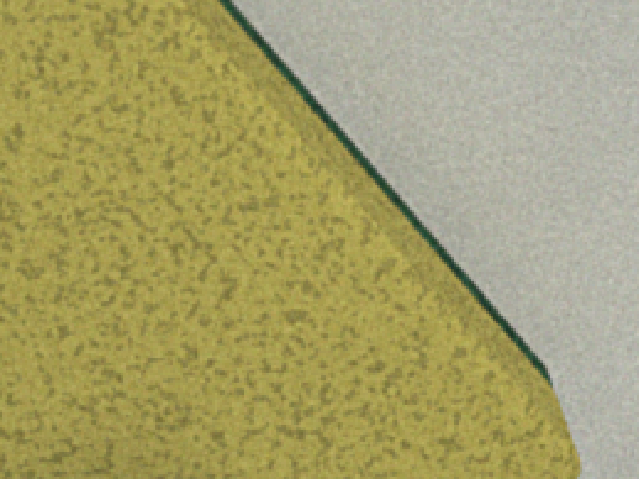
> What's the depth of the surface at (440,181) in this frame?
21.2 centimeters
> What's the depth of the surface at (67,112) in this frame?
17.7 centimeters
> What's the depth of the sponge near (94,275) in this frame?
18.6 centimeters
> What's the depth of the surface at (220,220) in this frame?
18.4 centimeters
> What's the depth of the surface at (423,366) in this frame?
19.4 centimeters
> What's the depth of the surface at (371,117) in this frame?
20.8 centimeters
